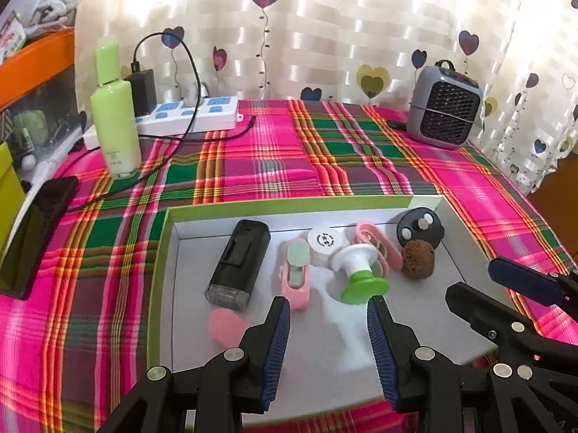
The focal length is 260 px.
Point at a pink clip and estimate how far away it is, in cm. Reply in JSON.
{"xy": [367, 232], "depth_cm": 21.1}
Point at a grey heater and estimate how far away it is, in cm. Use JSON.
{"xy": [446, 102], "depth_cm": 33.5}
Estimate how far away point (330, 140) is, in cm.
34.1
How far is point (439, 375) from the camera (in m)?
0.066
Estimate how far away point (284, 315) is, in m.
0.108
